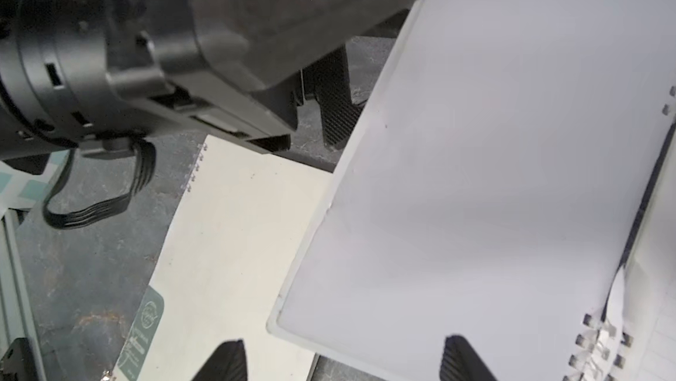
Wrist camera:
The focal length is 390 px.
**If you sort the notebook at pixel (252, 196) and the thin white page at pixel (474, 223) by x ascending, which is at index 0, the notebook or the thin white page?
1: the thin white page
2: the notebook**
2

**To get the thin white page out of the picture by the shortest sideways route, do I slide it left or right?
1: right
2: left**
1

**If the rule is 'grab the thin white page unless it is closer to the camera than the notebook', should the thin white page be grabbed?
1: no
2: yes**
1

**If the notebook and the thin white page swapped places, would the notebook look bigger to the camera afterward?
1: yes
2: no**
1

